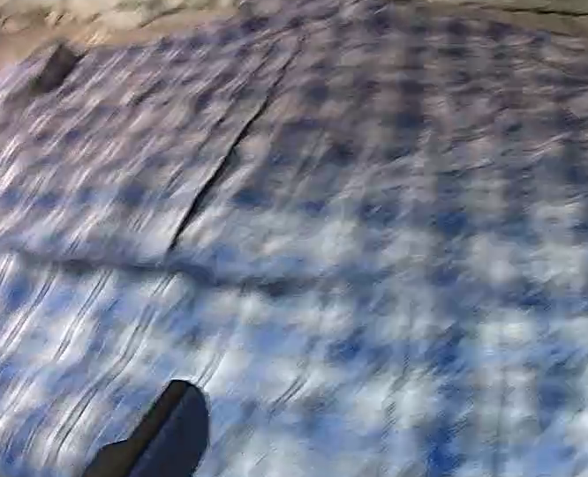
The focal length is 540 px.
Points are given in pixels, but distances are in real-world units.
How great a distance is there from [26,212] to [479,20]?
1.643ft

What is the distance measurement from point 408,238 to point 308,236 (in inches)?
2.26

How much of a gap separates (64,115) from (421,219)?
424 mm

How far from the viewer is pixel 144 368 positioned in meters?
0.26

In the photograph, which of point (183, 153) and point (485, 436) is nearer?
point (485, 436)

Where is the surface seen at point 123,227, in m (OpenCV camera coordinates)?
(-0.118, -0.007, 0.361)

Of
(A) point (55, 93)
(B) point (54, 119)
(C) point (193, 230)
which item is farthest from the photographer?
(A) point (55, 93)

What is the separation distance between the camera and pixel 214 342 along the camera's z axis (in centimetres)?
26.7

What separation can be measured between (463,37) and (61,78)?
19.15 inches

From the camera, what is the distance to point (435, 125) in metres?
0.40

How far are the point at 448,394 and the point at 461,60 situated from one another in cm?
36.6

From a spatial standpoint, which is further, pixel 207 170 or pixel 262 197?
pixel 207 170

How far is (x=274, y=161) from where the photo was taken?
38.9 centimetres

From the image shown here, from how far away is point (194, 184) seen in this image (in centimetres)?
38.2

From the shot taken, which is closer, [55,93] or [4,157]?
[4,157]

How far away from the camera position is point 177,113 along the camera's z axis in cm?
49.3

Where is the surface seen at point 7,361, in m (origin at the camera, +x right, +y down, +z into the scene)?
(-0.165, 0.067, 0.272)

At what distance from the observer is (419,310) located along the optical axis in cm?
25.7

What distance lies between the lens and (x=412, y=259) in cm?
28.5

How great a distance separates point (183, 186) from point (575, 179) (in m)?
0.27

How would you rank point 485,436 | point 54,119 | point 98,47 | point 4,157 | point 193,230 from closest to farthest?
point 485,436
point 193,230
point 4,157
point 54,119
point 98,47

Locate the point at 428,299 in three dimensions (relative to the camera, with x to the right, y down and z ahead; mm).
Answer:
(66, 30, 262)

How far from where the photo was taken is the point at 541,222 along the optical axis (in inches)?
11.33
